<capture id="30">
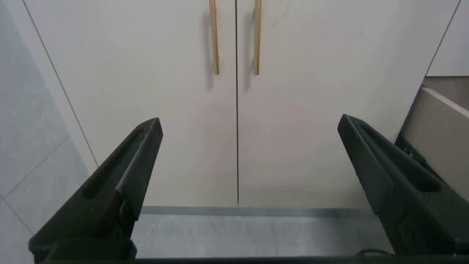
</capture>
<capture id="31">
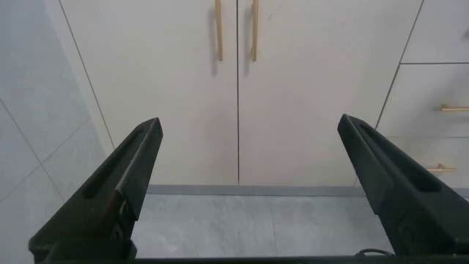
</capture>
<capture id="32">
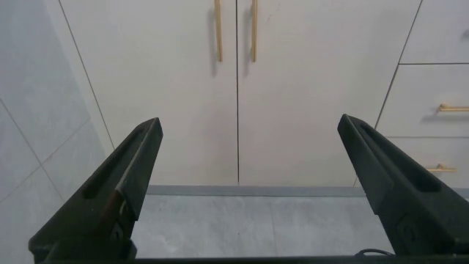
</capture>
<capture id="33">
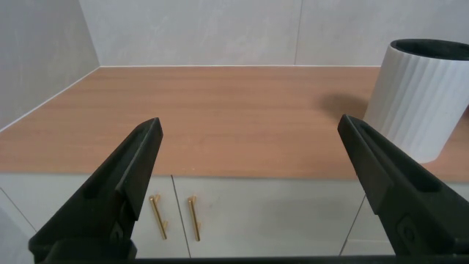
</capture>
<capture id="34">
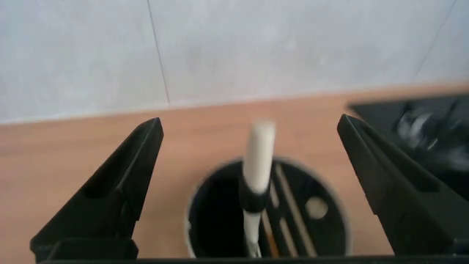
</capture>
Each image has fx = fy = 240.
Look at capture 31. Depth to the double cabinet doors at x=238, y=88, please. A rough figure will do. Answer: 0.65 m.
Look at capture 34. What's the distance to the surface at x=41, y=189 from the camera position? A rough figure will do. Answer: Approximately 0.44 m.
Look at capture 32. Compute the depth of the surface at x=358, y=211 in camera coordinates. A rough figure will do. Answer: Roughly 0.93 m.
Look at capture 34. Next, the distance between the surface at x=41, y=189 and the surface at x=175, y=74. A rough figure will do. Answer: The distance is about 0.39 m.
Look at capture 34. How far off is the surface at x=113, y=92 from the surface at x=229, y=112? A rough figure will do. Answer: I get 0.31 m.
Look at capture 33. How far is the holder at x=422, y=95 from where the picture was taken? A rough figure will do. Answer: It's 0.38 m away.
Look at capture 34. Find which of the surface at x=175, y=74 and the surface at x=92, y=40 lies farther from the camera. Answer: Looks like the surface at x=175, y=74.
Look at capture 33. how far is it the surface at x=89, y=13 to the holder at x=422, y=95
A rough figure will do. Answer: ~1.03 m
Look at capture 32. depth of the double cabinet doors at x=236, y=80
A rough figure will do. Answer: Looks like 0.64 m.
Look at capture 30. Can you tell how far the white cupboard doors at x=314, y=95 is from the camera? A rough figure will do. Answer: Estimated at 0.54 m.
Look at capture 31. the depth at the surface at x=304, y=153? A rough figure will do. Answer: 0.79 m.
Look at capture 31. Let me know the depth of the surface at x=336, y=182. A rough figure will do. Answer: Somewhere near 0.86 m.
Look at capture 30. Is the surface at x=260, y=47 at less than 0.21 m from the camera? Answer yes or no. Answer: no
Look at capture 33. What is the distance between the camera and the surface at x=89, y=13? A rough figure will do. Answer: I'd estimate 0.86 m.
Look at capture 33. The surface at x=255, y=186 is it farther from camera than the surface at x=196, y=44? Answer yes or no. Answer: no
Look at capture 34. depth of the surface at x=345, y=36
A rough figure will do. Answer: 0.65 m.
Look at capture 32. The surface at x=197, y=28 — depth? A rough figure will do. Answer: About 0.56 m.
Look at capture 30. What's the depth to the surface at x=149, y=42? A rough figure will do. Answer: Looks like 0.49 m.
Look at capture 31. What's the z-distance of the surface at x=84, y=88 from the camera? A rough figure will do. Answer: It's roughly 0.67 m from the lens.
